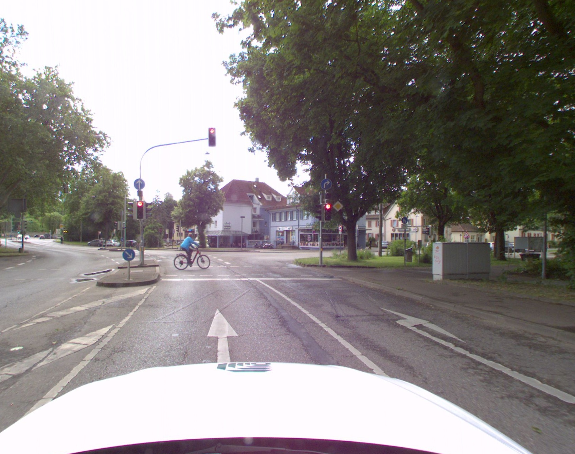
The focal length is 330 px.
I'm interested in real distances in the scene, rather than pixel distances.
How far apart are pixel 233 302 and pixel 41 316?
13.2ft

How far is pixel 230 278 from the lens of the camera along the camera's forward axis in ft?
39.7

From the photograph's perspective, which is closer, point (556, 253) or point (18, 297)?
point (18, 297)

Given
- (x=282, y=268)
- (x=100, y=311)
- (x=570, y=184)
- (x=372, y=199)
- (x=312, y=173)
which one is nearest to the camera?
(x=100, y=311)

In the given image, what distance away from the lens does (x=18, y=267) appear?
16.3 meters

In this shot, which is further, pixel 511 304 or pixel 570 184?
pixel 570 184

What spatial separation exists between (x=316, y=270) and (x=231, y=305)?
937cm

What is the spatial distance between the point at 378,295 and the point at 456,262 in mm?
4478

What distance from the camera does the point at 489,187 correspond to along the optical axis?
10259 mm

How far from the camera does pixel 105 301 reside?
7.28 metres

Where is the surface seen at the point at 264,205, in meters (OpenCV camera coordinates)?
(-5.16, -4.26, 68.04)

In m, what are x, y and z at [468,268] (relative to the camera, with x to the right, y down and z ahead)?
(6.13, 1.44, 12.45)

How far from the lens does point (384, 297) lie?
29.5 ft

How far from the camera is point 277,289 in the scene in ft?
31.4

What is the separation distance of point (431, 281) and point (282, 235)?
5289 cm

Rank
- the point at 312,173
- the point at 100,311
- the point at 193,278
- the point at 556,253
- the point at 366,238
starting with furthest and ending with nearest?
the point at 366,238 → the point at 312,173 → the point at 193,278 → the point at 556,253 → the point at 100,311

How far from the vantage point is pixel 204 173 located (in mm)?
39430

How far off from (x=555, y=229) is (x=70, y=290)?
46.9 ft

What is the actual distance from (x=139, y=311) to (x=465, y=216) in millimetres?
33994

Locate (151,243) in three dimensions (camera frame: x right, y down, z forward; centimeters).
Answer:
(-2069, 246, 4735)

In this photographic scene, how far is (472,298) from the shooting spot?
8276 mm

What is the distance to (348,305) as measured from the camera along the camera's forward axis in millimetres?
7667

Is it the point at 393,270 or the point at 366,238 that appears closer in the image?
the point at 393,270
